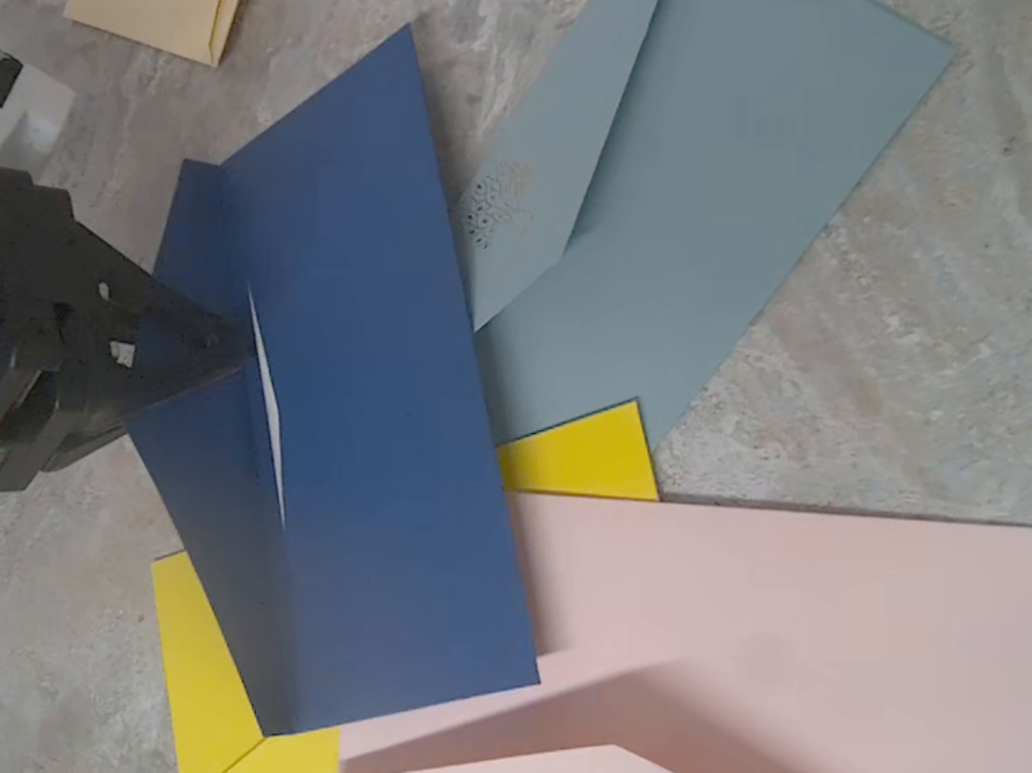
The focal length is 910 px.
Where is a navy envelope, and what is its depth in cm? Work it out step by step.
Position in the image: (323, 466)
Edges: (252, 140), (368, 716)
Apparent size = sqrt((368 - 252)^2 + (716 - 140)^2) = 588 px
Actual size ≈ 22.1 cm
Distance = focal length * actual size / apparent size = 910 * 22.1 / 588 = 34.2 cm
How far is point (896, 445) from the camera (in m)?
0.259
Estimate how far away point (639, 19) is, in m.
0.309
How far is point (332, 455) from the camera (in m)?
0.345
